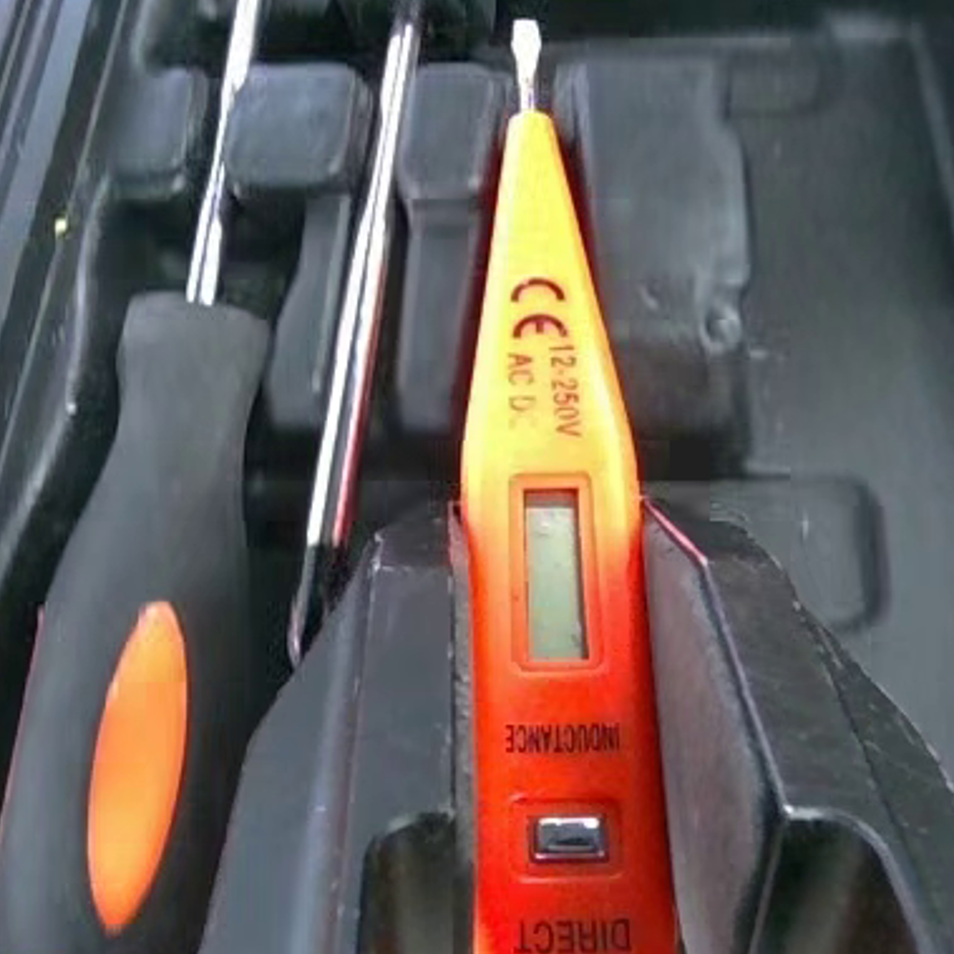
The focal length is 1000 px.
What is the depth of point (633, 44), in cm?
14.7
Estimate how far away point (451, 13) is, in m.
0.14
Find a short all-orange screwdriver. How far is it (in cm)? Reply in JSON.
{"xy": [577, 935], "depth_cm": 8.0}
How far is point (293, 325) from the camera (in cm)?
12.2
